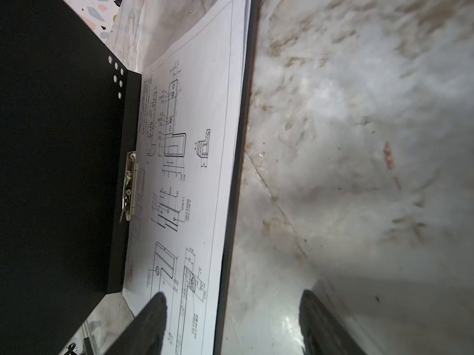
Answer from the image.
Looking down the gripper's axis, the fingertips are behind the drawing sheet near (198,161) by 95 mm.
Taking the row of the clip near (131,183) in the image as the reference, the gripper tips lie below it.
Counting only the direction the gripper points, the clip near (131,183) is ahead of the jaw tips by 201 mm.
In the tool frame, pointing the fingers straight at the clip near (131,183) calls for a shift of 141 mm to the left and 43 mm down.
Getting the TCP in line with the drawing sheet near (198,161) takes 26 mm to the left and 28 mm up.
